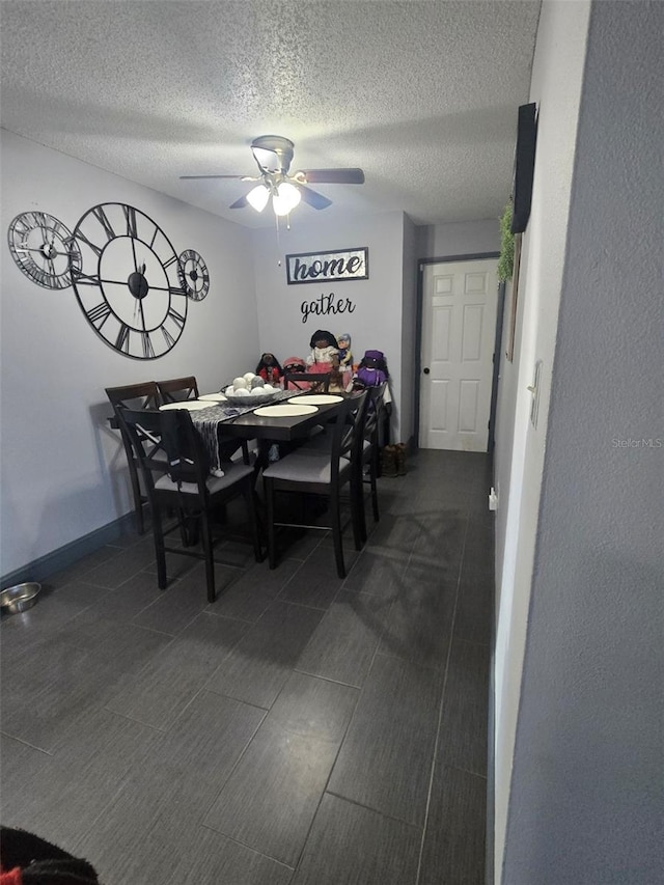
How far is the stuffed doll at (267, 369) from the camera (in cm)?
403.9
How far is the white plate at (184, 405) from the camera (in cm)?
255.1
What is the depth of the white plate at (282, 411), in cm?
227.3
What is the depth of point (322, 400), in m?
2.609
